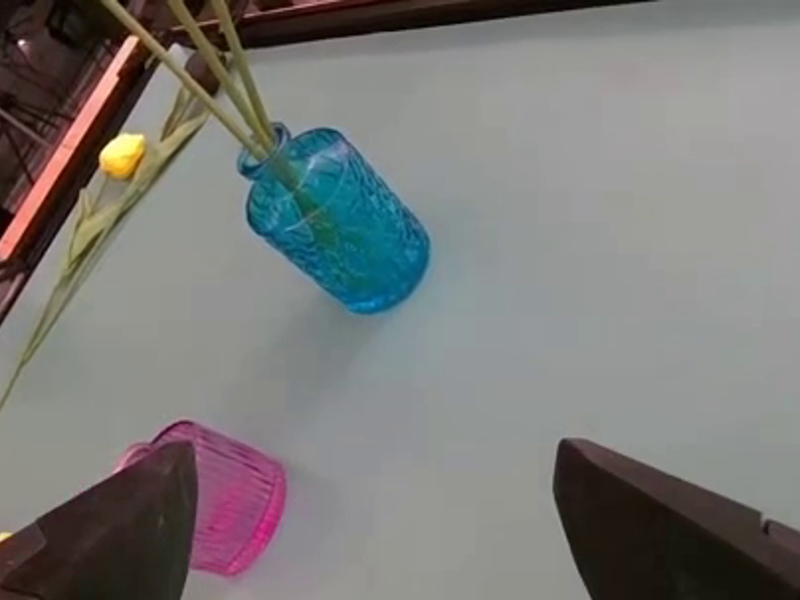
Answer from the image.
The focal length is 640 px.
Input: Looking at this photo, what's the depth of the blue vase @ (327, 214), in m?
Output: 0.307 m
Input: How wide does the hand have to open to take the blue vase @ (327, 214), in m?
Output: 0.059 m
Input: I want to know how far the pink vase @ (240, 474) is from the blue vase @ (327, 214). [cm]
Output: 13.4 cm
